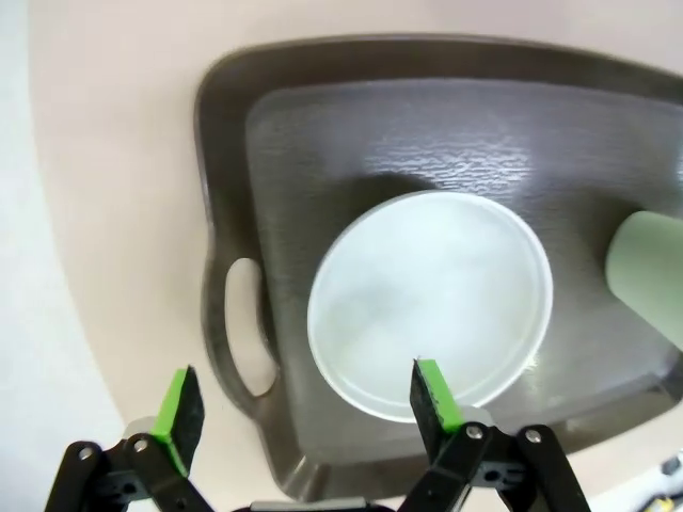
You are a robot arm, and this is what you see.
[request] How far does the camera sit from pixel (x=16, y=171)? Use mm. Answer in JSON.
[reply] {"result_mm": 186}
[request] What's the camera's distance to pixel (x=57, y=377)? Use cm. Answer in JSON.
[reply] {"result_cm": 23.6}
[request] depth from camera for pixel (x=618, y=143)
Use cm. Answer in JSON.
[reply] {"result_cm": 18.9}
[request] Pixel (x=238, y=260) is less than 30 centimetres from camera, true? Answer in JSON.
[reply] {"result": true}
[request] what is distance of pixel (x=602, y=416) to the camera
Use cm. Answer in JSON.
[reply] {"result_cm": 25.3}
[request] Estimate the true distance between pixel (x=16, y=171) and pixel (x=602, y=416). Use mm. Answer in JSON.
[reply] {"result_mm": 477}
